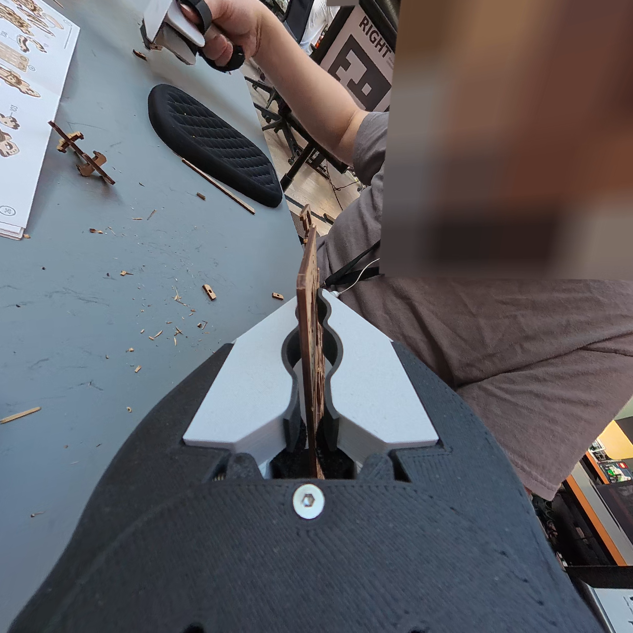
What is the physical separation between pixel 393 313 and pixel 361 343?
285mm

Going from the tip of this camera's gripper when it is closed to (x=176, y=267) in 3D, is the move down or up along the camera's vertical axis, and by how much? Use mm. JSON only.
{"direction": "up", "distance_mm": 27}

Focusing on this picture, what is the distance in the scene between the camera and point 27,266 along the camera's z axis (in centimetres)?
15.0

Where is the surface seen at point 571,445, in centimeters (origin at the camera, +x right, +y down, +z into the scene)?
(24.4, 12.3, 25.4)

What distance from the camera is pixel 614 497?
183.8 cm

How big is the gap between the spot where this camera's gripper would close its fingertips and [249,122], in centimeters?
51.5

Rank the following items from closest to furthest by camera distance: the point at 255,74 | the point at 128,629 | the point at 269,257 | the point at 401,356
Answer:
1. the point at 128,629
2. the point at 401,356
3. the point at 269,257
4. the point at 255,74

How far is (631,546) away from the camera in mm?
1381

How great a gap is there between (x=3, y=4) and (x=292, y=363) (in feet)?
1.265

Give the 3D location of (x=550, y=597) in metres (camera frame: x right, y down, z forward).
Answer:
(0.037, 0.045, 0.042)

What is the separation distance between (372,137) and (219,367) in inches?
19.12

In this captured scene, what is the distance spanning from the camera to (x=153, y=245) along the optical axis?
0.218 m

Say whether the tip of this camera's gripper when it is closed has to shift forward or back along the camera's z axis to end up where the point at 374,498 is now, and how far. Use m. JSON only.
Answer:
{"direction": "back", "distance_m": 0.102}

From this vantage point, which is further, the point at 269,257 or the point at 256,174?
the point at 256,174

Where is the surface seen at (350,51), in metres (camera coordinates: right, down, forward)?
(0.083, -0.651, 0.654)

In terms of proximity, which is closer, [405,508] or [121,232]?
[405,508]

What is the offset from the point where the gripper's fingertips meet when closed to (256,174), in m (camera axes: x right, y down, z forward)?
(-0.084, -0.188, 0.224)

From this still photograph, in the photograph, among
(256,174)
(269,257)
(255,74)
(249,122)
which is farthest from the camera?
(255,74)

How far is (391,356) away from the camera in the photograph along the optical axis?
89mm

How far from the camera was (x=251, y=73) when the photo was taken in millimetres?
3402

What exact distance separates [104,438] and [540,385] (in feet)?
1.201

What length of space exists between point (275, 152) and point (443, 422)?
3.084m

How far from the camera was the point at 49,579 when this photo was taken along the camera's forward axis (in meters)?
0.045

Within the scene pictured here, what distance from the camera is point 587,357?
261 mm

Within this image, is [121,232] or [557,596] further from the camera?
[121,232]

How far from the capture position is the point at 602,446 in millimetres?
2368

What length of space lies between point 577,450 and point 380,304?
24.8 cm
